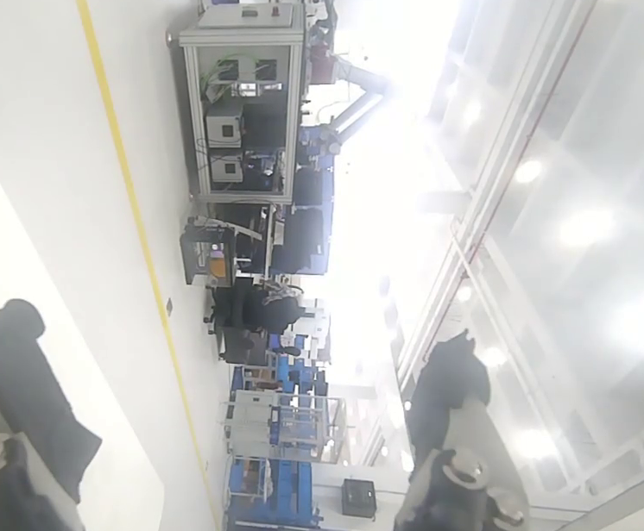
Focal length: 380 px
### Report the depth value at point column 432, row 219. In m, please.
7.046 m

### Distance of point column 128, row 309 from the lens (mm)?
2034 mm

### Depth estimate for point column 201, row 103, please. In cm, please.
291.9 cm

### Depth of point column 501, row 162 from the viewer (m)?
6.315 m

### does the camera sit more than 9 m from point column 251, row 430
no

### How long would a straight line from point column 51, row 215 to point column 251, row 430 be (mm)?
4499 mm

